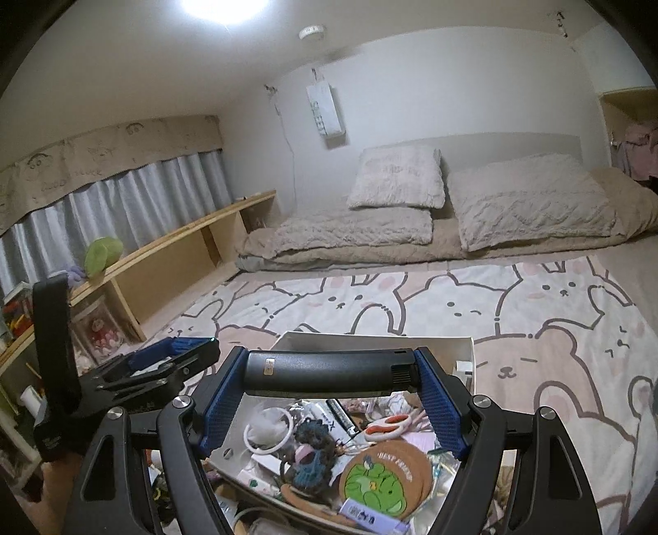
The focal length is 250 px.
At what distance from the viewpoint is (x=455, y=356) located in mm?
311

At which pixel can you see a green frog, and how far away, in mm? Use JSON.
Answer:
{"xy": [381, 480], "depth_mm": 204}

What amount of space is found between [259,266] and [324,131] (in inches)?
27.12

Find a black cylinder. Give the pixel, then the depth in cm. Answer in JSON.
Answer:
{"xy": [329, 368], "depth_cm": 9.9}

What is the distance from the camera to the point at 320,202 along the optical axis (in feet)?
4.36

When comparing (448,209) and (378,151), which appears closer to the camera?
(448,209)

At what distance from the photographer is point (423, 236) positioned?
0.80 metres

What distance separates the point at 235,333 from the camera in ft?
2.26

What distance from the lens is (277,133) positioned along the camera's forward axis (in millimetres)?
1199

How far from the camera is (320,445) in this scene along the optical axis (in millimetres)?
274

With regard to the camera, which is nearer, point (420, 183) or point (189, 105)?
point (420, 183)

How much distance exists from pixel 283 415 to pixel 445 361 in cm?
23.8

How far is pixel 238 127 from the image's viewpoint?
124.7 cm

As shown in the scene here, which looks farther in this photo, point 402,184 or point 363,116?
point 363,116

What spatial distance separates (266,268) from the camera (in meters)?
1.05

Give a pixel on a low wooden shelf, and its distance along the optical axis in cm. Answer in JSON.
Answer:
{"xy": [185, 255], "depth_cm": 111.6}

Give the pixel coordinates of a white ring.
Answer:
(269, 430)

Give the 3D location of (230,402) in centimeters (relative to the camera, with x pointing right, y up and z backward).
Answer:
(-3.7, -4.4, -8.0)

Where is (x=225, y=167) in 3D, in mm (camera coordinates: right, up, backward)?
(-689, 748, -1420)

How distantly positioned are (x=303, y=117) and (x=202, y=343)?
4.280 feet

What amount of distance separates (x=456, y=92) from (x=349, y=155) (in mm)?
625
